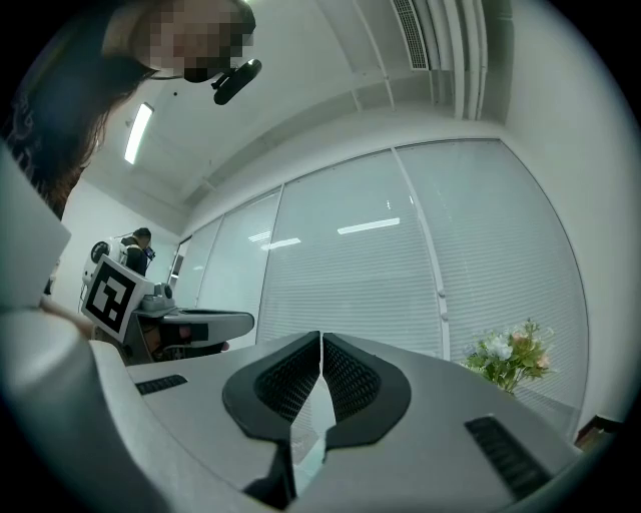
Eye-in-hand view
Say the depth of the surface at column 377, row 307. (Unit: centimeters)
64.5

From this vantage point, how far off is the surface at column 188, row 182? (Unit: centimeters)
210.8

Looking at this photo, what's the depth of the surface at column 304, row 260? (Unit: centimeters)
89.9

